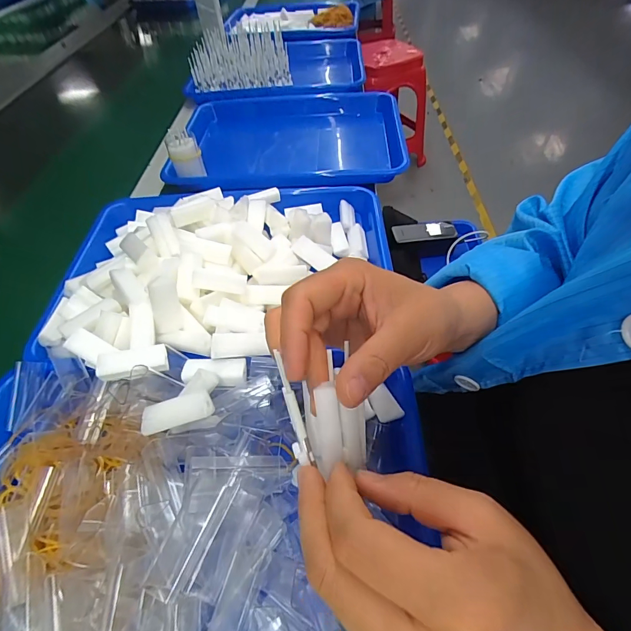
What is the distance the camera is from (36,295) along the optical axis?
1.298 metres

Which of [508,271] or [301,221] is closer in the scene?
[508,271]

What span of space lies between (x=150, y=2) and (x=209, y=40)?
861mm

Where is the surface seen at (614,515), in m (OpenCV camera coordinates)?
(0.237, 0.159, 0.304)

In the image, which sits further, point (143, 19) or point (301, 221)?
point (143, 19)

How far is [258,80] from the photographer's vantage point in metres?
0.740

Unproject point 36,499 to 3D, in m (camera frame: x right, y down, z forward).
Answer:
(-0.189, 0.124, 0.259)

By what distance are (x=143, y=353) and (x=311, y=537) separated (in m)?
0.185

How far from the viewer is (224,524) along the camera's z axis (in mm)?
232

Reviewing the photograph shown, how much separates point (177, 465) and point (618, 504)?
13.44 inches

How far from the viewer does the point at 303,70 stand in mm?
861

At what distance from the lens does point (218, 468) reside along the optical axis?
0.830 feet

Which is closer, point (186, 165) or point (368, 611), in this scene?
point (368, 611)

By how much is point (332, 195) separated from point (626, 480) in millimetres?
394

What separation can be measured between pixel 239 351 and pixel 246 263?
0.363 ft

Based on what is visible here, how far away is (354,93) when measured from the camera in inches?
25.22

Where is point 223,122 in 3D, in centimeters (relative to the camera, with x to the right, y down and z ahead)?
(-16.2, -33.8, 67.2)

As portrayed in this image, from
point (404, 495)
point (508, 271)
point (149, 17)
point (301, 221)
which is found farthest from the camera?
point (149, 17)

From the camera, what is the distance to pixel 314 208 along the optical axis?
1.514ft

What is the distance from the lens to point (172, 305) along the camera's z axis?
30.6cm

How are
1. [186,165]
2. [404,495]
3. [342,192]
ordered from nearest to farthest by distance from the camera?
1. [404,495]
2. [342,192]
3. [186,165]

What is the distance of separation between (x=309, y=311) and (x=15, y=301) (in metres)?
1.460

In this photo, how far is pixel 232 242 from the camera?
0.365 m
